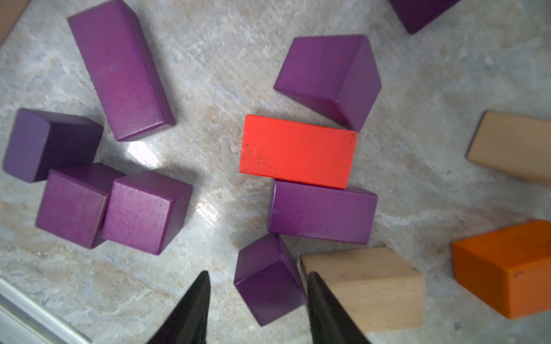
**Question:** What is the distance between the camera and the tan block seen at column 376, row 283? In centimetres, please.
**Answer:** About 10.2 centimetres.

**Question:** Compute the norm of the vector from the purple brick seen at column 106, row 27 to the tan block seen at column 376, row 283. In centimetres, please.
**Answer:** The distance is about 17.9 centimetres.

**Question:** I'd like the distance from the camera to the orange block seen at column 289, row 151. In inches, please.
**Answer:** 4.0 inches, roughly.

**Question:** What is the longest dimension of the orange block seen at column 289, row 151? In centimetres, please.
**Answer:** That's around 5.9 centimetres.

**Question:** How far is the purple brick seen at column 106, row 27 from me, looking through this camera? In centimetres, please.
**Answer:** Estimated at 9.2 centimetres.

